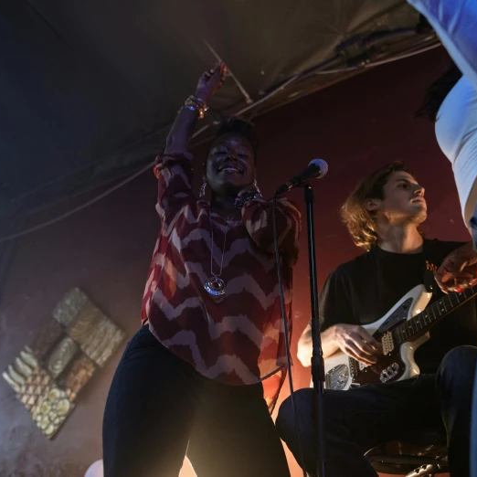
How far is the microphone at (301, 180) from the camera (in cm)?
142.7
